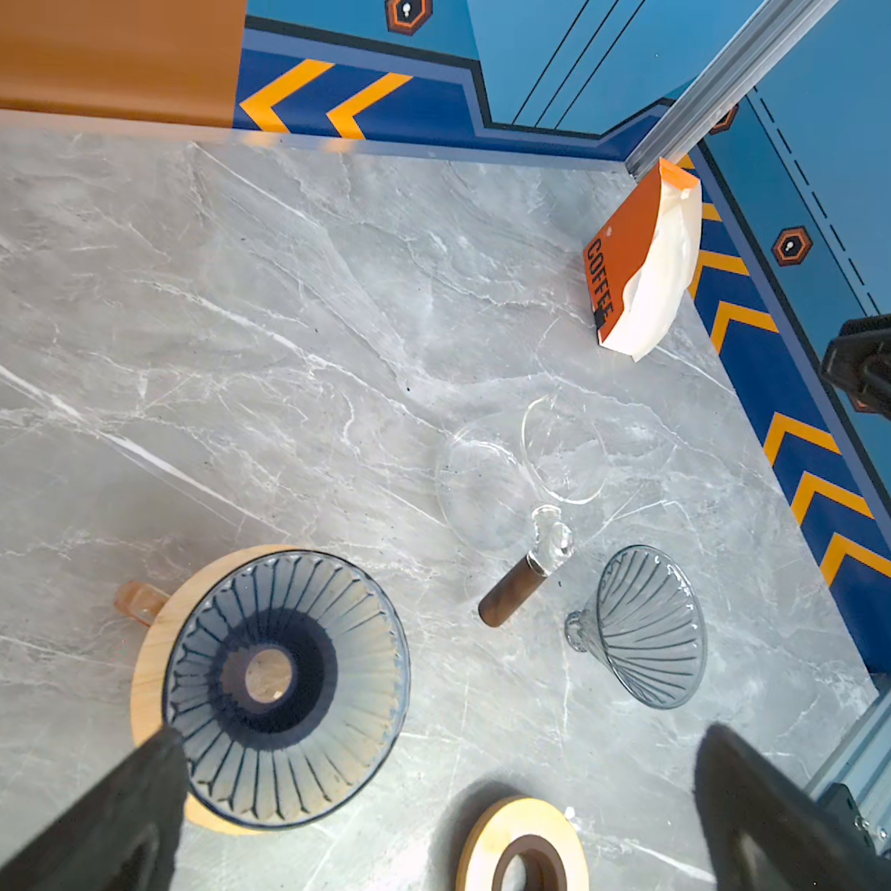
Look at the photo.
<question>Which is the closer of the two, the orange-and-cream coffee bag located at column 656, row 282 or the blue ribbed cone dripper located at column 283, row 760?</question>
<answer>the blue ribbed cone dripper</answer>
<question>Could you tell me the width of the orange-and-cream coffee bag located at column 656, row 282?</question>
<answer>0.119 metres</answer>
